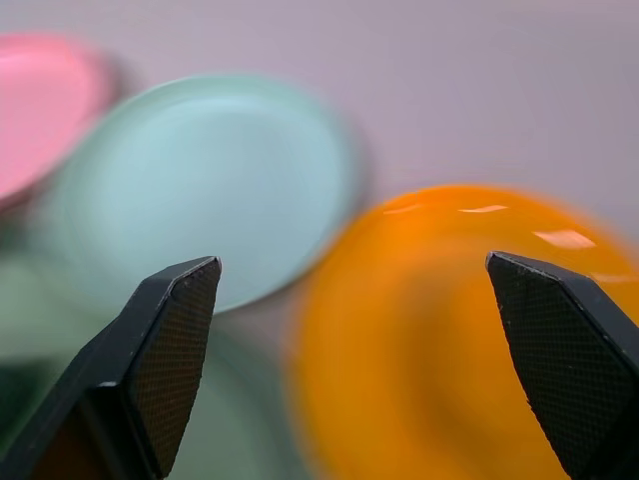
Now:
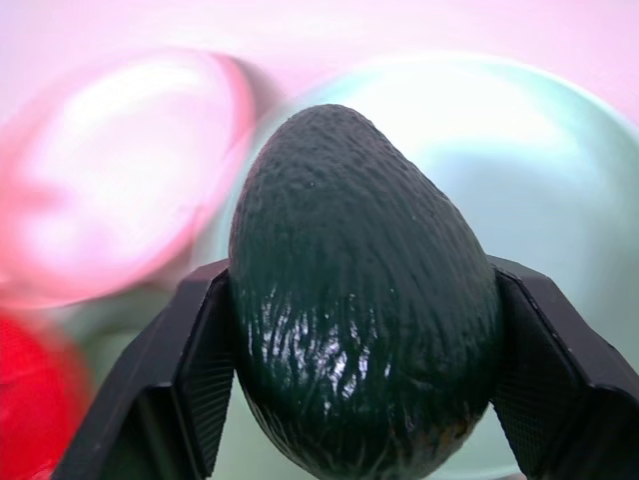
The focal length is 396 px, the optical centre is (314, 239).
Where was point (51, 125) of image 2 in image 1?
out of view
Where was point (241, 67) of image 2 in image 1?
[120, 69]
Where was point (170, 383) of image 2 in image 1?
on the gripper
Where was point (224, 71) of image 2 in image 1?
[104, 69]
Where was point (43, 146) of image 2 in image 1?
out of view
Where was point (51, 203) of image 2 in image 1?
out of view
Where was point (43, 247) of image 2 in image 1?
out of view
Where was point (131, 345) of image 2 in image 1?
on the gripper
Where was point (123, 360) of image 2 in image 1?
on the gripper
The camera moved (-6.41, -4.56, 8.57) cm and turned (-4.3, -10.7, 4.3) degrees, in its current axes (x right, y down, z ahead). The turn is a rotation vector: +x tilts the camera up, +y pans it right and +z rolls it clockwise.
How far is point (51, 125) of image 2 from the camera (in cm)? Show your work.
Same point in image 1: out of view, so can't triangulate
Depth ~ 28.7 cm
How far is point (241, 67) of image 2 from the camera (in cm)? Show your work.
Same point in image 1: (120, 69)
Lens distortion: small
With the camera's turn undone = (120, 69) rotated by (4.3, 10.7, -4.3) degrees = (188, 59)
Parallax in x = 188 - 241 = -53 px
Pixels from centre = 188 - 314 = -126 px
Depth = (focal length * move right - pixels from centre * move ahead) / parallax = (396 * (-6.41) - (-126) * 8.57) / (-53) = (-2538.36 - (-1079.82)) / (-53) = -1458.54 / (-53) = 27.5 cm
